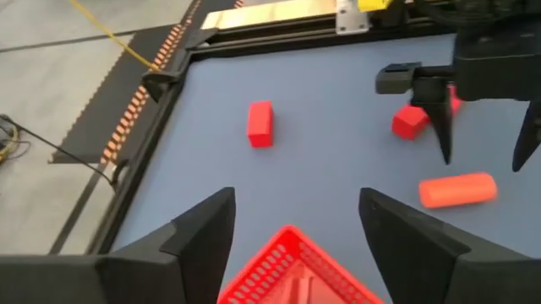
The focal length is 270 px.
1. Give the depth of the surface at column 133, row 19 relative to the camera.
Approximately 2674mm.
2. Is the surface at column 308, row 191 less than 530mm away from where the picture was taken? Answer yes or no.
Yes
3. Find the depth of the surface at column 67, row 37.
2813mm from the camera.
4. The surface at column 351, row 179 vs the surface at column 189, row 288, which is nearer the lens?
Looks like the surface at column 189, row 288.
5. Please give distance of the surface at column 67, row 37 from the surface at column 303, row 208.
~3549mm
